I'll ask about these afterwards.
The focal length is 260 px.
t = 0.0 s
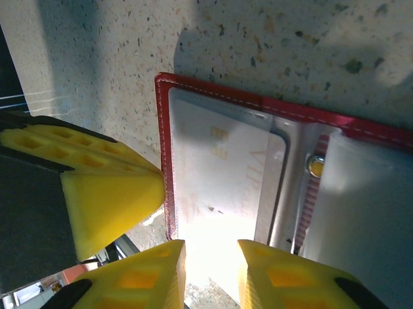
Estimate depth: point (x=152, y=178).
10.4 centimetres.

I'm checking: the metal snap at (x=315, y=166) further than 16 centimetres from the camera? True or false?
False.

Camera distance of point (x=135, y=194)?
10.0 centimetres.

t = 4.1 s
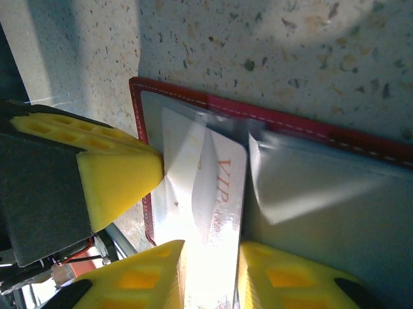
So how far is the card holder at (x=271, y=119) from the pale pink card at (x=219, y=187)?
3.2 centimetres.

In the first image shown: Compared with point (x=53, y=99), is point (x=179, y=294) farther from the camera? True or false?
False.

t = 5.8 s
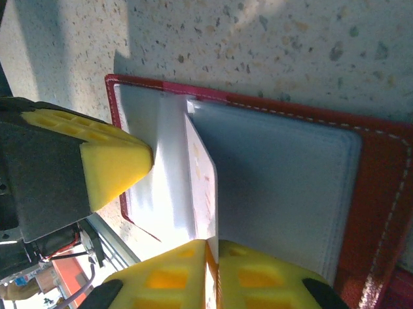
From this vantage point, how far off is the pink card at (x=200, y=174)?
9.8 centimetres.

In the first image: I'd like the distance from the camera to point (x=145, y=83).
13.9 centimetres.

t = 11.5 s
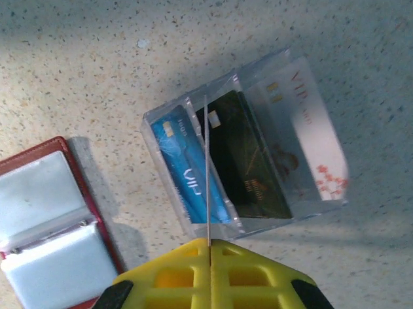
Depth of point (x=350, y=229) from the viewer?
21.6 centimetres.

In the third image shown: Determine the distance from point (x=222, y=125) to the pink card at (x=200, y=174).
2.0 centimetres.

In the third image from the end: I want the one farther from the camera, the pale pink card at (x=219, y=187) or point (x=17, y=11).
Point (x=17, y=11).

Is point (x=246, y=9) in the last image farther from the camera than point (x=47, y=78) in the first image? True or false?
False.

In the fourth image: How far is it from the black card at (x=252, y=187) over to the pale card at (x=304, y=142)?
4.5 centimetres.

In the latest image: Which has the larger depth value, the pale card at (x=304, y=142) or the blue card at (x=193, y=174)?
The blue card.

